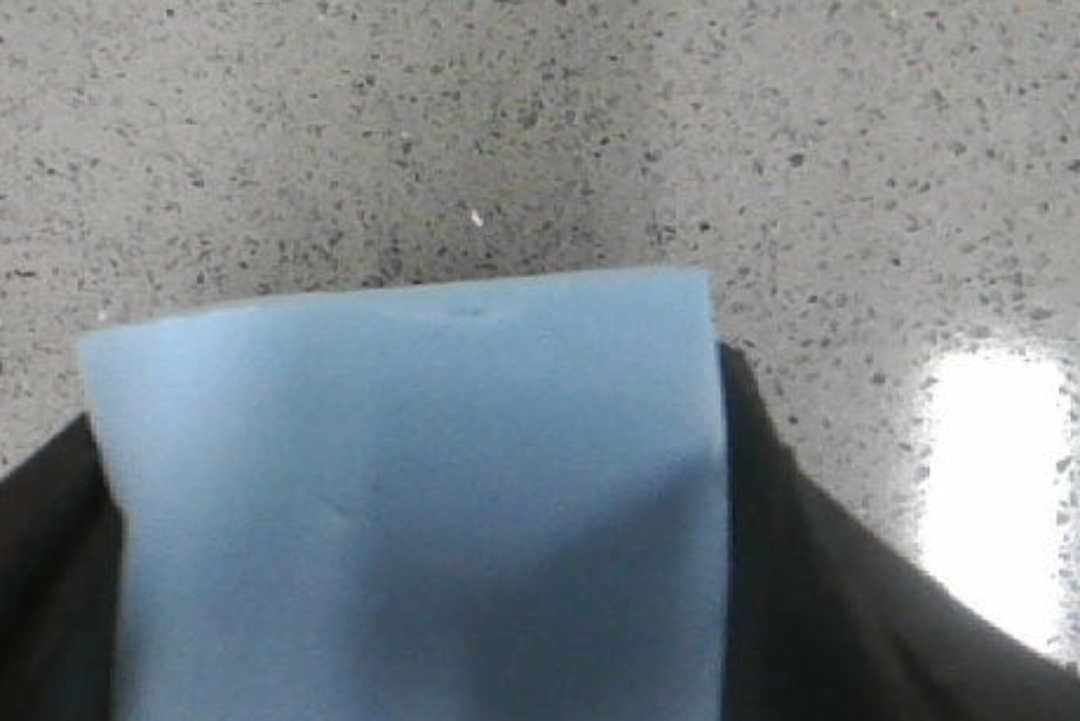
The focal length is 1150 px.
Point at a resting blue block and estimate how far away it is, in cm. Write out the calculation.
Location: (428, 515)
Edges: (122, 602), (726, 558)
Apparent span = sqrt((726 - 122)^2 + (602 - 558)^2) = 606 px
Actual span: about 5.3 cm
Depth = focal length * actual span / apparent span = 1150 * 5.3 / 606 = 10.1 cm
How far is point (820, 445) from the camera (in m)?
0.229
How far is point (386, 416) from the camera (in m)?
0.102
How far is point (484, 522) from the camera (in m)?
0.101
